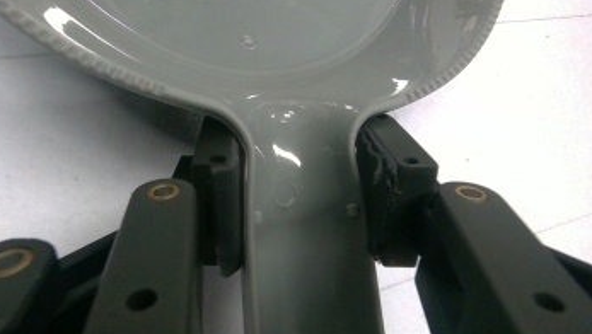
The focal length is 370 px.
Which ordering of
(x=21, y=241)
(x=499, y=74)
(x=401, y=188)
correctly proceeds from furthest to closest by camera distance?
1. (x=499, y=74)
2. (x=401, y=188)
3. (x=21, y=241)

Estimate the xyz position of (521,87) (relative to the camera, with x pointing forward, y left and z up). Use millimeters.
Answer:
(167, -97, 34)

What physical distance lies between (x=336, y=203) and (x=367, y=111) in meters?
0.026

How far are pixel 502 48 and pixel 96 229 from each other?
6.81 inches

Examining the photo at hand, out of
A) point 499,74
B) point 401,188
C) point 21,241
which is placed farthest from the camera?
point 499,74

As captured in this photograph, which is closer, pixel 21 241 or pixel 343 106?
pixel 21 241

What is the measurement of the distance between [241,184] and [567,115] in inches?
6.51

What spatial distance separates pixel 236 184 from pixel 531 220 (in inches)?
5.39

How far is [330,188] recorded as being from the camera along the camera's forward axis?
9.4cm

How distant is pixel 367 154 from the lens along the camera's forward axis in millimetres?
93

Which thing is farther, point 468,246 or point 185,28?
point 185,28

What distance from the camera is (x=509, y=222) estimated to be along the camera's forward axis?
7.2 cm

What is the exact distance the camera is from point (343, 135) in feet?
0.324

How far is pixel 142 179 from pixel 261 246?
43 millimetres

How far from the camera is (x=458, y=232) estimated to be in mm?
70

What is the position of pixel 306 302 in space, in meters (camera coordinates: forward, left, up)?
(0.083, -0.002, -0.031)

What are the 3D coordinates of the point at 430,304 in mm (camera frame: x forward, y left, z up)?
(80, -28, -29)

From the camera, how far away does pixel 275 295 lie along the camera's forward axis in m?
0.083

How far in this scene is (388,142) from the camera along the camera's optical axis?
3.54 inches

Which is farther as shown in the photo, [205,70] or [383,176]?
[205,70]

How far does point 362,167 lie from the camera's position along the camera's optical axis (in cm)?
9.6

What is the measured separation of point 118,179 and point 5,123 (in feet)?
0.104

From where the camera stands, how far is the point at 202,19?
11.0 centimetres
